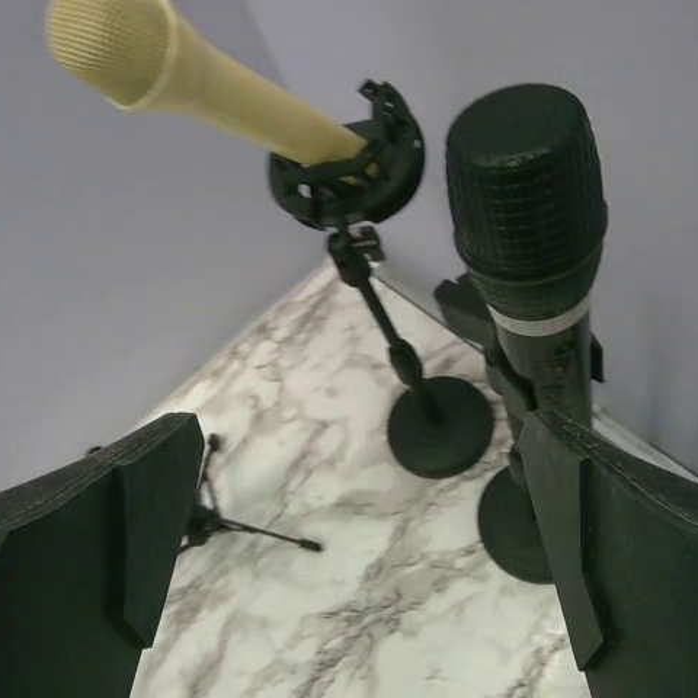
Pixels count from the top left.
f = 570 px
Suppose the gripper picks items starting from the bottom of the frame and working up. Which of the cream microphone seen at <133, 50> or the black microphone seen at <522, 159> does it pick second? the cream microphone
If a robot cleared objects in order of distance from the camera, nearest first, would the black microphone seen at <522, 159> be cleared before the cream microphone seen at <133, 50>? yes
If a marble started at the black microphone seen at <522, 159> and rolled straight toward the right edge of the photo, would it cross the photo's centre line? no
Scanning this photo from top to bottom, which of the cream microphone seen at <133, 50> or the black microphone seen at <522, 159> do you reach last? the black microphone
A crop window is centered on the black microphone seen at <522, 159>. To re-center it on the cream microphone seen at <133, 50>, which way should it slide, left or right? left
